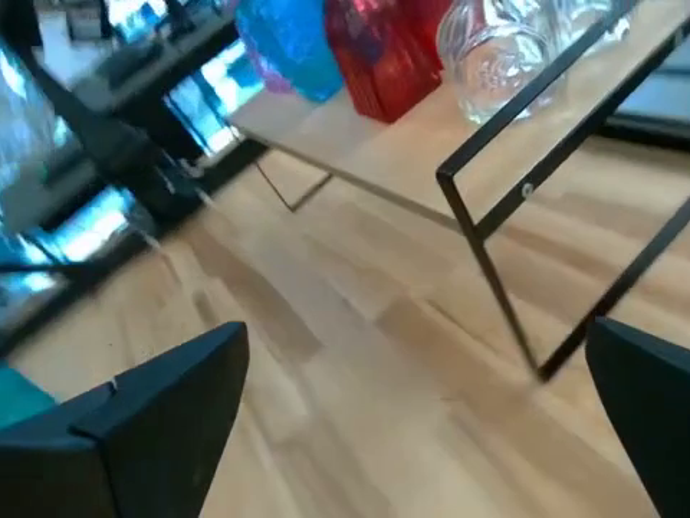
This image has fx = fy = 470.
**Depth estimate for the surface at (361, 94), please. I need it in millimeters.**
Approximately 335 millimeters.

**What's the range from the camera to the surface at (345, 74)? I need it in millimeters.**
The surface at (345, 74) sits about 335 millimeters away.

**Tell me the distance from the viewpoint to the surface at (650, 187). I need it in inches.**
Looks like 14.3 inches.

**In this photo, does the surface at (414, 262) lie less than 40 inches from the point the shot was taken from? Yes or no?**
yes

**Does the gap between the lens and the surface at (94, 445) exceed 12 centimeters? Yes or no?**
no

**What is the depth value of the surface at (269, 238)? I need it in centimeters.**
60.5 centimeters, roughly.

